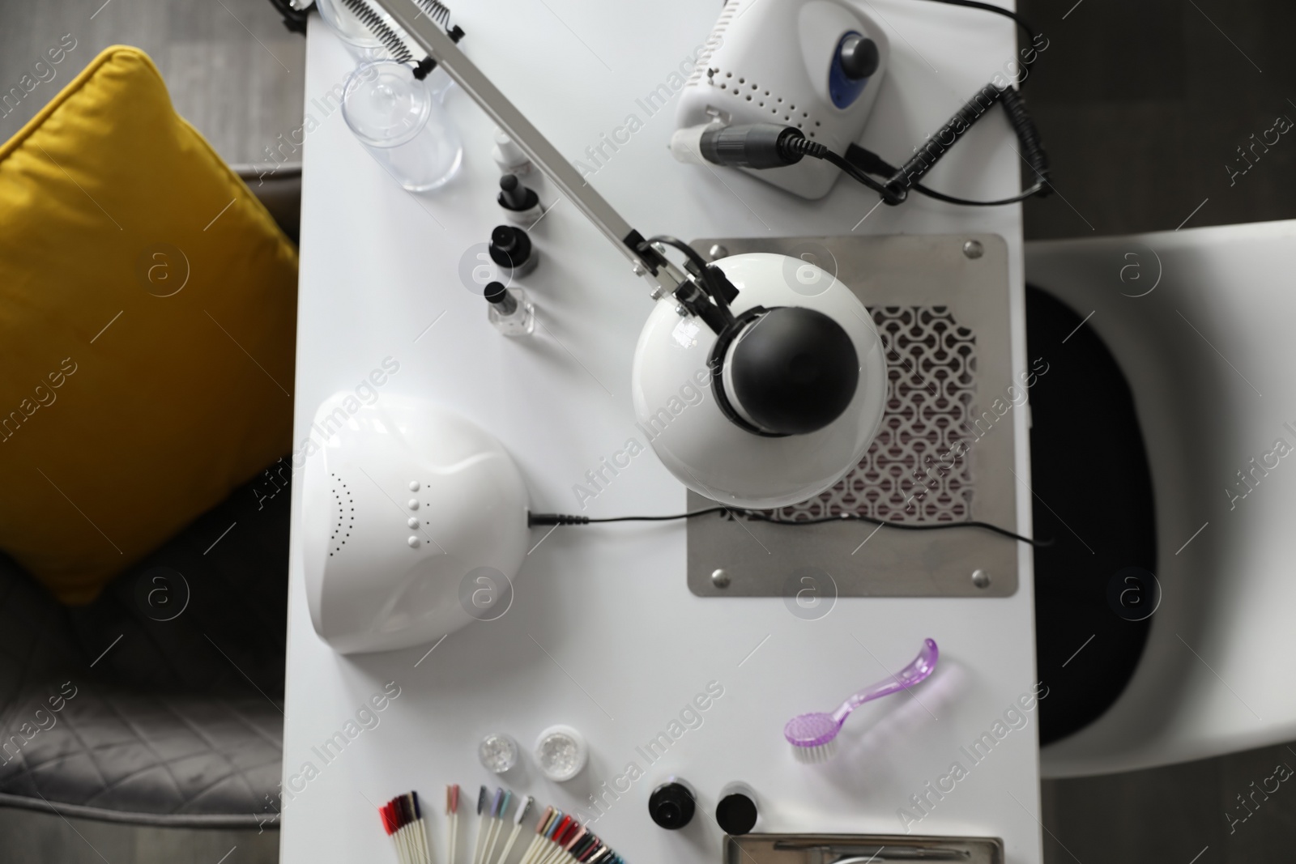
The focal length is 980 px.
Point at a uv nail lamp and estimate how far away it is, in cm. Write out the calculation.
Pixel: (406, 522)
Endpoints: (390, 649), (419, 401)
Size in pixels = √((419 - 390)² + (649 - 401)²) = 250 px
Actual size ≈ 16.2 cm
Distance = focal length × actual size / size in pixels = 980 × 16.2 / 250 = 63.5 cm
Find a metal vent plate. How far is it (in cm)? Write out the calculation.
Pixel: (911, 440)
Endpoints: (810, 615), (974, 235)
Size in pixels = √((974 - 810)² + (615 - 235)²) = 414 px
Actual size ≈ 28.7 cm
Distance = focal length × actual size / size in pixels = 980 × 28.7 / 414 = 67.9 cm
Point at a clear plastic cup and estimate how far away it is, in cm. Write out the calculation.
Pixel: (402, 125)
Endpoints: (356, 69), (447, 181)
Size in pixels = √((447 - 356)² + (181 - 69)²) = 144 px
Actual size ≈ 10.5 cm
Distance = focal length × actual size / size in pixels = 980 × 10.5 / 144 = 71.5 cm
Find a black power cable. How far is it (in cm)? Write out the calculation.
Pixel: (787, 522)
Endpoints: (526, 514), (1051, 542)
Size in pixels = √((1051 - 526)² + (542 - 514)²) = 526 px
Actual size ≈ 37.1 cm
Distance = focal length × actual size / size in pixels = 980 × 37.1 / 526 = 69.1 cm
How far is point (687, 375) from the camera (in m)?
0.501
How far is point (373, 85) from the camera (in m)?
0.712
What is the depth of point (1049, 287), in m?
0.795
